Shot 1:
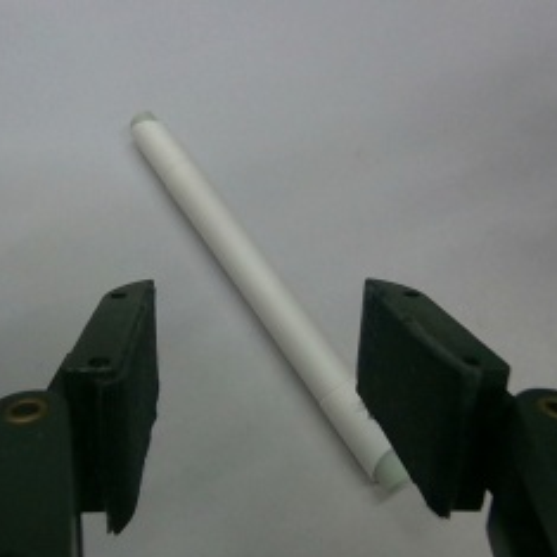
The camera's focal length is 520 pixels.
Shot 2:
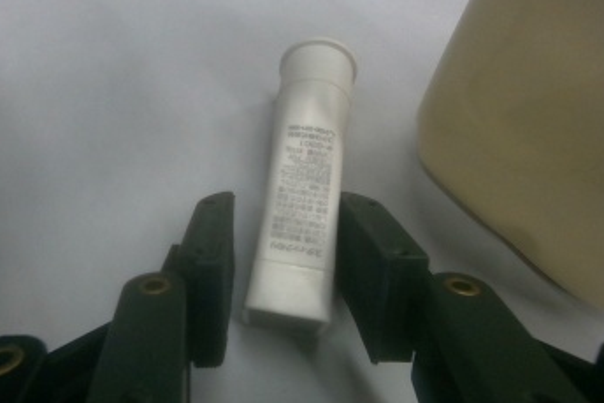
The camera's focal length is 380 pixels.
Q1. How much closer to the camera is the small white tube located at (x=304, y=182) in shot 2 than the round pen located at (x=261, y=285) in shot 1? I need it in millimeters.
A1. 57 millimetres.

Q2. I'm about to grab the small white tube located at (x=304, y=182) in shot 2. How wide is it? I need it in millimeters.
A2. 19 millimetres.

